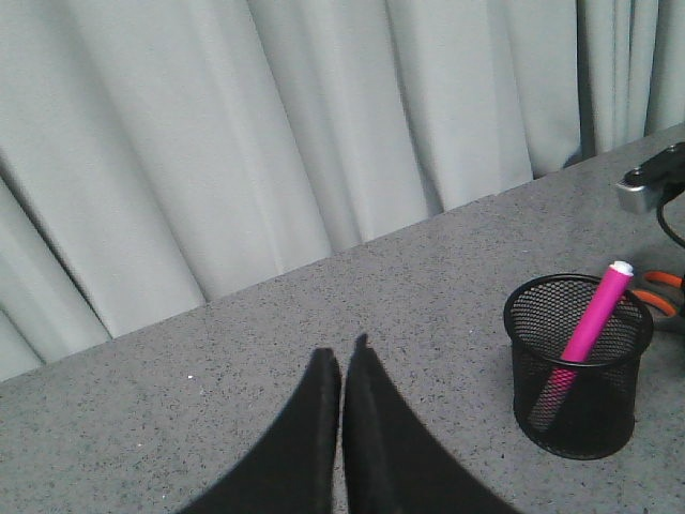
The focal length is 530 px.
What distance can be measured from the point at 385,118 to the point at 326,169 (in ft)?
0.289

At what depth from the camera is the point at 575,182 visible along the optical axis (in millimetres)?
667

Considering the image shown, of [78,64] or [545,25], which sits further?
[545,25]

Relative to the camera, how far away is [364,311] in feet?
1.778

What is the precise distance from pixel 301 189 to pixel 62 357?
315 mm

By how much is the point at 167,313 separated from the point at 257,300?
0.334 feet

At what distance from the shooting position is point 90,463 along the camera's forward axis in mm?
448

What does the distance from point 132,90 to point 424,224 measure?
0.360m

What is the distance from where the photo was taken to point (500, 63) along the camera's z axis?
0.588m

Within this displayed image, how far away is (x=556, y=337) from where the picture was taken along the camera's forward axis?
39.9 centimetres

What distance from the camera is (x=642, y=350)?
0.320 m

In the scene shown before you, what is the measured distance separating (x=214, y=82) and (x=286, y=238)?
0.189m

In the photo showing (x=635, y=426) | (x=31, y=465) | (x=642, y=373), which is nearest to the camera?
(x=635, y=426)

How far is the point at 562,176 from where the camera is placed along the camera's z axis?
2.250 ft

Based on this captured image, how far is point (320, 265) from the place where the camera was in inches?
24.67

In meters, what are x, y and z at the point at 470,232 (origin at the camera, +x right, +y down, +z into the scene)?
(0.150, -0.003, 0.623)

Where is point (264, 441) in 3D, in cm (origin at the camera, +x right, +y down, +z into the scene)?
(-1.1, 2.9, 7.6)

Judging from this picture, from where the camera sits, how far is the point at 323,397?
0.289 ft

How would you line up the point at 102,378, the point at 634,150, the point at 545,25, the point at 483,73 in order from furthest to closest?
1. the point at 634,150
2. the point at 545,25
3. the point at 483,73
4. the point at 102,378

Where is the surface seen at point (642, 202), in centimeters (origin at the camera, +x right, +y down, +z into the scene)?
(20.5, -2.3, 36.5)

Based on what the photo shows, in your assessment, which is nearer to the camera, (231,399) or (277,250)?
(231,399)

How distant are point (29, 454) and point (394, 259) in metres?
0.399
